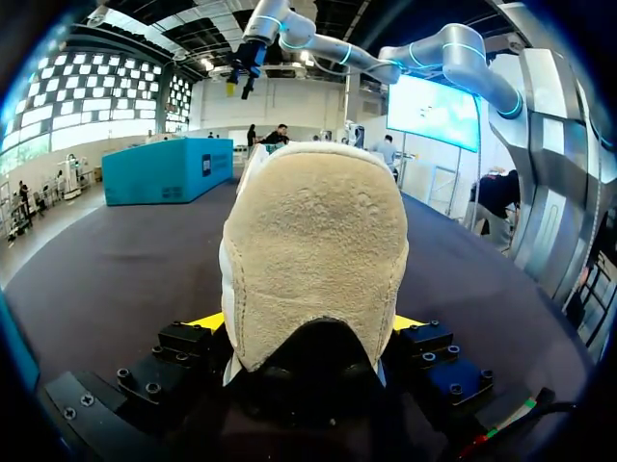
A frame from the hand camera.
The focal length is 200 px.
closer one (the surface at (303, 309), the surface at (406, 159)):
the surface at (303, 309)
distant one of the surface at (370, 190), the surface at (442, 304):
the surface at (442, 304)
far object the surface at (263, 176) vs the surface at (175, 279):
the surface at (175, 279)
